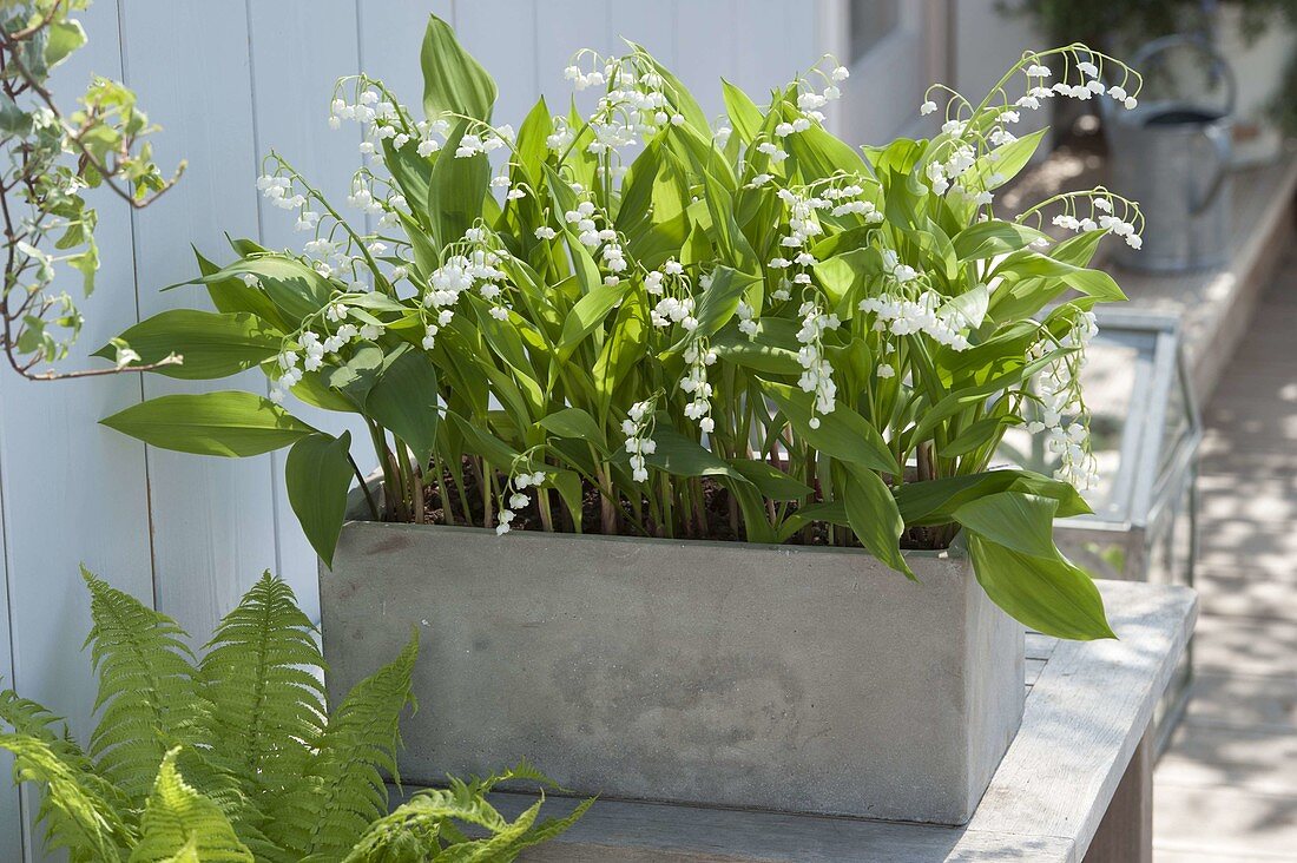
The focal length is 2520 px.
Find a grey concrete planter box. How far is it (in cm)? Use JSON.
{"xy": [684, 667], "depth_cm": 183.1}
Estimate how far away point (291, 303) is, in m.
1.824
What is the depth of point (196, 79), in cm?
197.5
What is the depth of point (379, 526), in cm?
187.3
